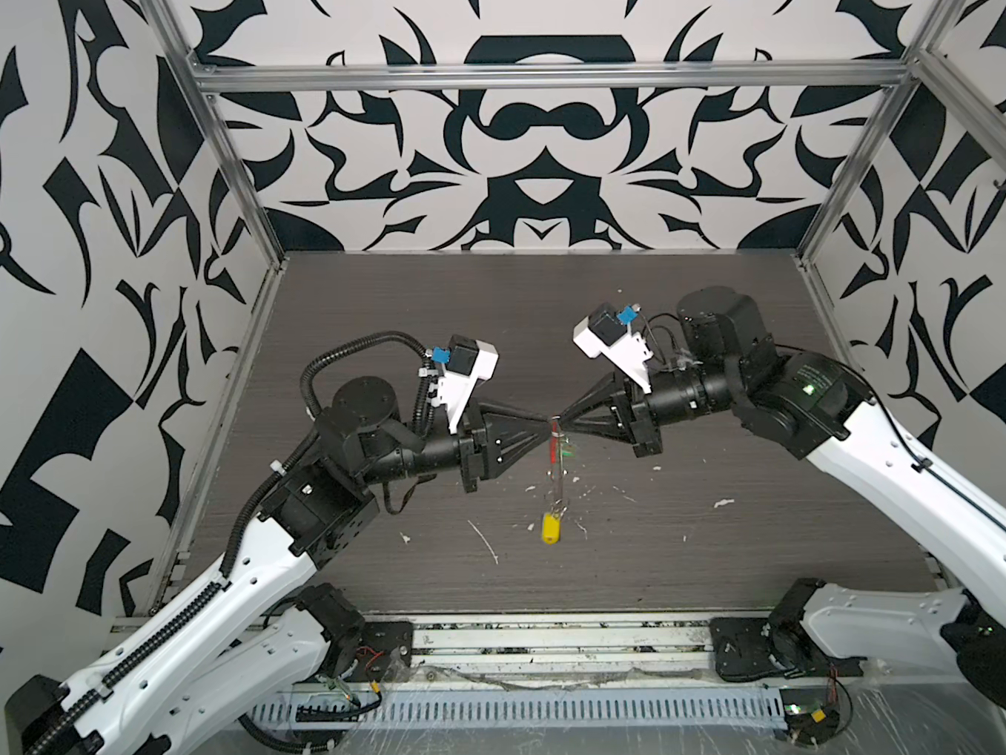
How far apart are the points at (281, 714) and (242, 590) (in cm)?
38.3
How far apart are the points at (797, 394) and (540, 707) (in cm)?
53.8
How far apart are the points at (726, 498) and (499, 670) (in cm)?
42.0
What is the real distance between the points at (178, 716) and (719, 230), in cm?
117.6
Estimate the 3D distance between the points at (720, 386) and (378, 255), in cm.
89.8
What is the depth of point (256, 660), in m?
0.566
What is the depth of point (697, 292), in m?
0.534
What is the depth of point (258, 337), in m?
1.133
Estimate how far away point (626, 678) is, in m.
0.731
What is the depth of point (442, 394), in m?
0.566
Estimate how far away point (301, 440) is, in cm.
54.2
